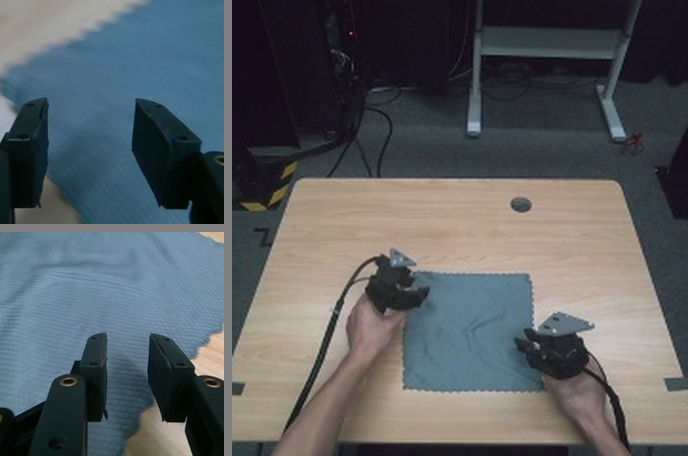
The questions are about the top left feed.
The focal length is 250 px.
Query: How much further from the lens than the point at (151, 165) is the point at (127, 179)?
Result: about 3.8 centimeters
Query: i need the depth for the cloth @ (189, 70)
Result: about 16.0 centimeters
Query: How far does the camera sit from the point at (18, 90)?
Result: about 13.2 centimeters
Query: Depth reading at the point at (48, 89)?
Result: about 13.6 centimeters
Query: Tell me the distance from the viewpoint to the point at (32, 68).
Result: about 13.9 centimeters
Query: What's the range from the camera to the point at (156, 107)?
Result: about 9.5 centimeters
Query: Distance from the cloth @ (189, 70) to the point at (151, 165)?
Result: about 9.0 centimeters
